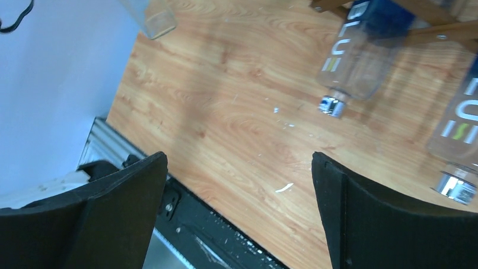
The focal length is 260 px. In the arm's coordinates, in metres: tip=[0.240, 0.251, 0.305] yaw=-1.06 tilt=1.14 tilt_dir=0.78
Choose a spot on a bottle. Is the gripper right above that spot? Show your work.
Bottle: pixel (360, 58)
Where the gripper would land: (338, 169)
Error right in the image ≈ 0.056 m
Error up in the image ≈ 0.127 m
Image right, in the arm's axes = (cos(yaw), sin(yaw)) = (cos(-1.06), sin(-1.06)) = (0.489, -0.872)
Image up, in the arm's axes = (-sin(yaw), cos(yaw)) = (0.872, 0.489)
Move = error right * image right + error up * image up = 0.056 * (0.489, -0.872) + 0.127 * (0.872, 0.489) = (0.138, 0.013) m
New position = tip + move = (0.240, 0.251) + (0.138, 0.013) = (0.378, 0.264) m
Length of the move = sqrt(0.138^2 + 0.013^2) = 0.139 m
Lined up (within 0.02 m)? 0.139 >= 0.02, so no
